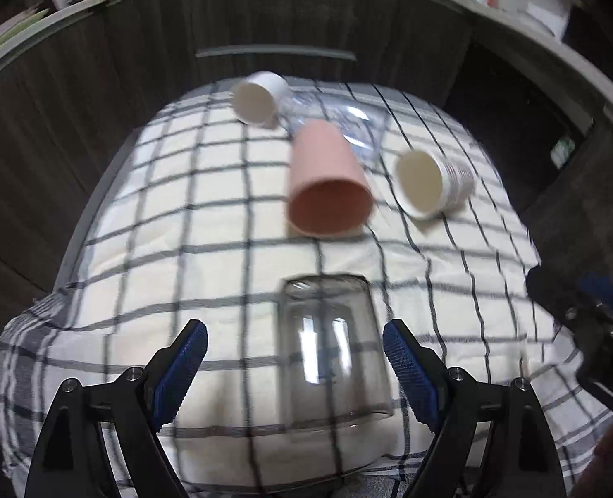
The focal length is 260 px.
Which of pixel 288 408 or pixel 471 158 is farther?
pixel 471 158

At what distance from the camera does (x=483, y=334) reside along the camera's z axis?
199mm

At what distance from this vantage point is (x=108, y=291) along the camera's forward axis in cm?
18.1

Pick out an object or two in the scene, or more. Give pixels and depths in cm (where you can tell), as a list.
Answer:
- checked cloth (199,239): 22.0 cm
- patterned paper cup (432,183): 22.3 cm
- pink cup (327,189): 20.0 cm
- white cup (259,98): 27.9 cm
- clear glass cup (331,350)

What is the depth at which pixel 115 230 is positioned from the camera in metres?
0.214

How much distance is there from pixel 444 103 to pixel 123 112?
55.02 inches

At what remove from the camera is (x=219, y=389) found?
15.8 cm

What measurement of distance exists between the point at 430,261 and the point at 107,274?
319 millimetres

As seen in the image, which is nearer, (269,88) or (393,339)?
(393,339)

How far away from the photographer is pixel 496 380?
17.4 centimetres

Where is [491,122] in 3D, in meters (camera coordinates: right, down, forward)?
(0.594, -0.404, 0.576)

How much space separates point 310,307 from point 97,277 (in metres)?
0.209

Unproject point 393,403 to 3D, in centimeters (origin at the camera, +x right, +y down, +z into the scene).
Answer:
(6.9, 12.0, 16.4)

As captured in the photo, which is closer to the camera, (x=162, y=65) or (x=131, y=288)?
(x=131, y=288)

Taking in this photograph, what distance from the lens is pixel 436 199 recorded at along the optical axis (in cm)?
22.3

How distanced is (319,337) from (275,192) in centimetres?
15.1

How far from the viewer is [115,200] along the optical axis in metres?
0.235

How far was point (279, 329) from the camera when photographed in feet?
0.615
